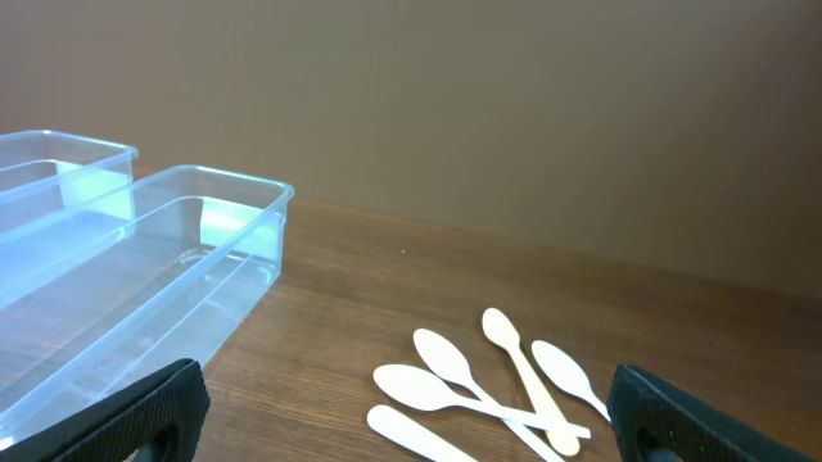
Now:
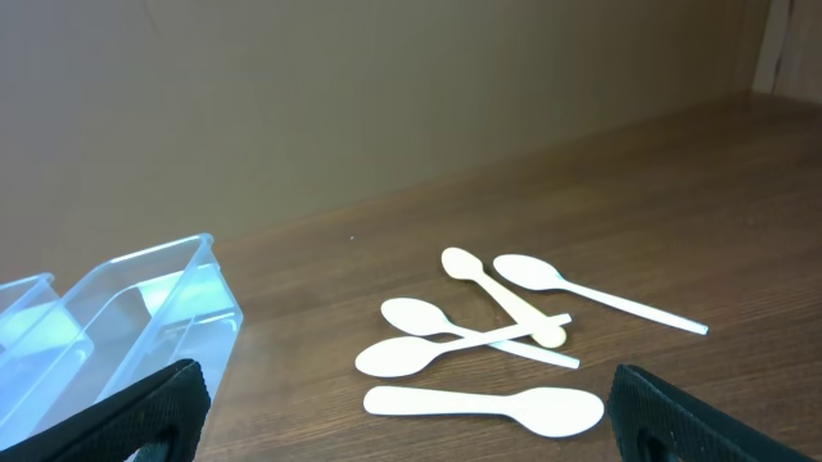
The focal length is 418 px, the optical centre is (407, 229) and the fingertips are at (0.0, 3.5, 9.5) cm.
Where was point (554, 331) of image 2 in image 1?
[570, 440]
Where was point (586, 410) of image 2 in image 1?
out of view
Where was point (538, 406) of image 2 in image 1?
out of view
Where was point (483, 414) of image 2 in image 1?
out of view
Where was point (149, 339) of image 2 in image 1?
[214, 261]
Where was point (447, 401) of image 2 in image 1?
[448, 454]
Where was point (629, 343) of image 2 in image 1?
out of view
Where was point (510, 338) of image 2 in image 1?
[525, 424]
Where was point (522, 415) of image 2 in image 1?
out of view
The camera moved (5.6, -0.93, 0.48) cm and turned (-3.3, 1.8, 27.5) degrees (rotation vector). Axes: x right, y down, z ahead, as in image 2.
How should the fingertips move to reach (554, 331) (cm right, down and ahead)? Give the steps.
Match in image 1: (570, 440)
Lens distortion: small
Corrected for the turn = (570, 440) rotated by (3.3, -1.8, -27.5) degrees = (623, 317)
Parallax in x = 623 - 554 = 69 px
Pixels from centre = 623 - 407 = 216 px
Depth = (focal length * move right - pixels from centre * move ahead) / parallax = (418 * 5.6 - 216 * 0.48) / 69 = (2340.8 - 103.68) / 69 = 2237.12 / 69 = 32.4 cm
Right of the camera = (x - centre x) * depth / focal length = (554 - 407) * 32.4 / 418 = 11.4 cm
Down from the camera = (y - centre y) * depth / focal length = (331 - 229) * 32.4 / 418 = 7.9 cm
From the fingertips = (right, down, depth) - fingertips = (11.4, 7.9, 32.4) - (0.0, 3.5, 9.5) = (11.4, 4.4, 22.9) cm
Between the fingers? no
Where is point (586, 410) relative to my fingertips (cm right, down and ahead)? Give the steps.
Match in image 1: out of view, so can't triangulate
Depth by eye: about 26.0 cm
Right of the camera: about 11.2 cm
Down from the camera: about 11.4 cm
From the fingertips = (right, down, depth) - fingertips = (11.2, 11.4, 26.0) - (0.0, 3.5, 9.5) = (11.2, 7.9, 16.5) cm
Between the fingers? no
